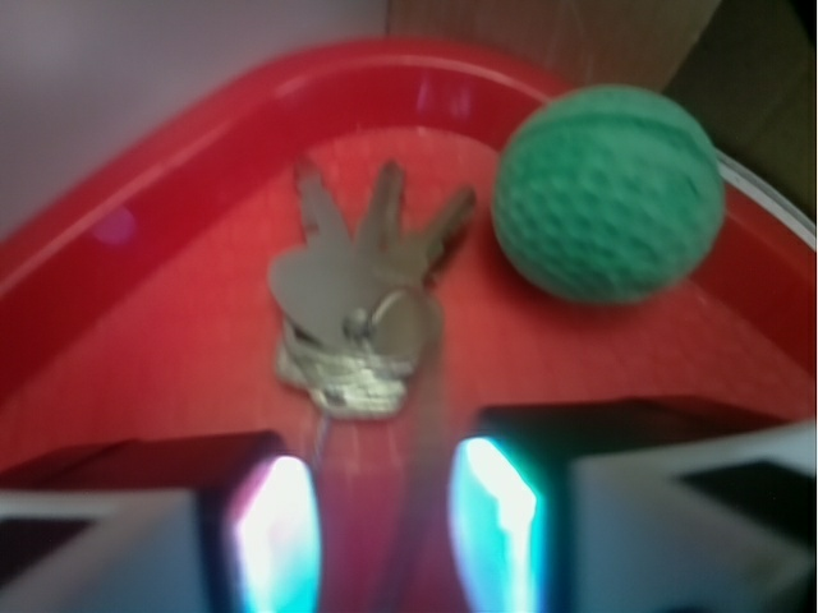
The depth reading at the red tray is 8.5 centimetres.
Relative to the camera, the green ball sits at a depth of 6.3 centimetres.
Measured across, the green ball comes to 3.7 centimetres.
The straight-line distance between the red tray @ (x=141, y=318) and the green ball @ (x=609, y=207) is 8.9 centimetres.
